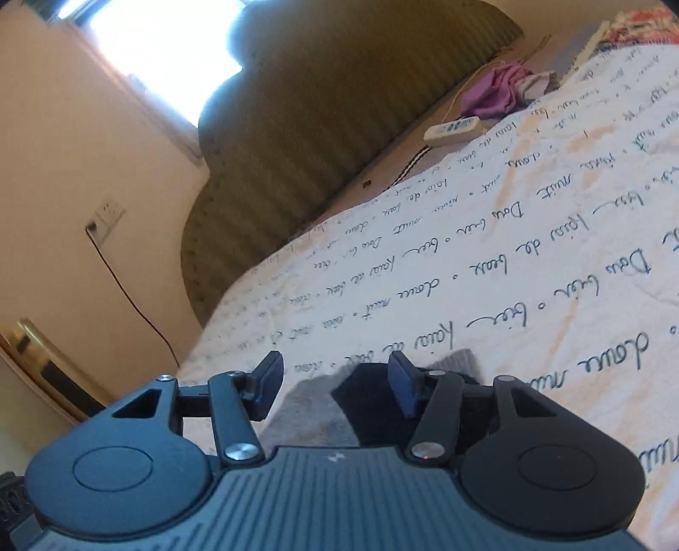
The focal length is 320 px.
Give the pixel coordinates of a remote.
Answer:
[451,129]

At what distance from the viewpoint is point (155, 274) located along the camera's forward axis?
91.2 cm

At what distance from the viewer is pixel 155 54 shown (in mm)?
801

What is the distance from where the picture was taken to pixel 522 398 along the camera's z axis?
0.072 meters

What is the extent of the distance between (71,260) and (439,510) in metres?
1.169

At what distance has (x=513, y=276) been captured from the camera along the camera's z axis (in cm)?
22.7

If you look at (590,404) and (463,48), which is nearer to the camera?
(590,404)

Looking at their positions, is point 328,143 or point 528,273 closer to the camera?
point 528,273

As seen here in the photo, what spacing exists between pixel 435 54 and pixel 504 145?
101.8cm

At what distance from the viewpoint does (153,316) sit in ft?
3.010

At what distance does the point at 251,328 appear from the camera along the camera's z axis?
1.791 feet

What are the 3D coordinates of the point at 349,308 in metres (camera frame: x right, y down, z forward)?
(0.016, 0.028, 0.376)

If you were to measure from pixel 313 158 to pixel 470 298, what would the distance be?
859mm

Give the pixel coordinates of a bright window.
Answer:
(169, 43)

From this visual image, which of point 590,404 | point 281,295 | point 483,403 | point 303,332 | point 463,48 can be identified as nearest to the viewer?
point 483,403

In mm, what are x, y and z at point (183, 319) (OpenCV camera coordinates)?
(-508, 118, 965)

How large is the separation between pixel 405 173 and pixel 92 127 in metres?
1.054

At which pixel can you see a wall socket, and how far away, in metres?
[105,216], 0.833 metres

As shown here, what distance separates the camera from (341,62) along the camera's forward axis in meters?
0.915

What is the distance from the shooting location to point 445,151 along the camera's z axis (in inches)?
25.17
